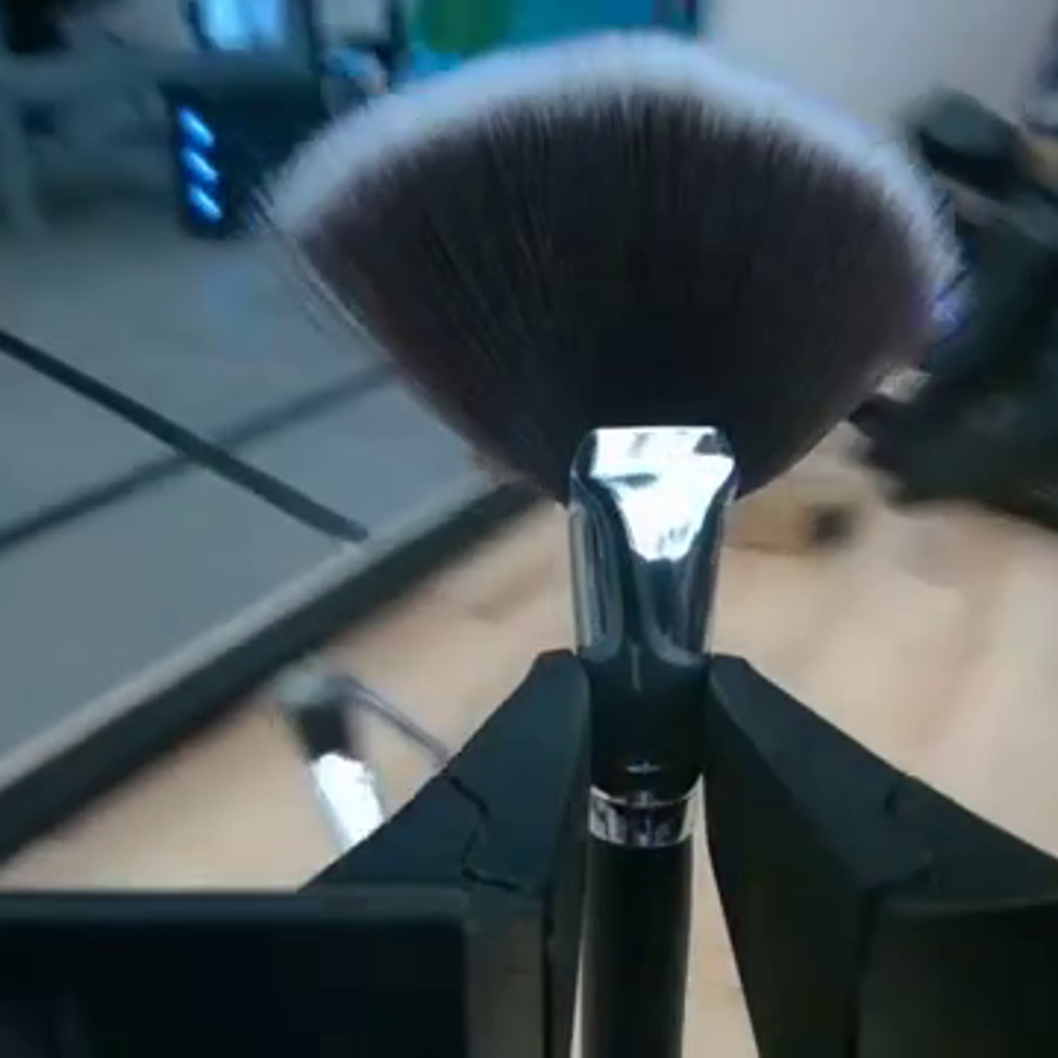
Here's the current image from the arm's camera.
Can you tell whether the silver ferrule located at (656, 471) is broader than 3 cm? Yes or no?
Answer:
no
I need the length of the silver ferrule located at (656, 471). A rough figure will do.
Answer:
4 cm
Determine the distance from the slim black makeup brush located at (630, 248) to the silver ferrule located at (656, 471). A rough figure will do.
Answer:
2 cm
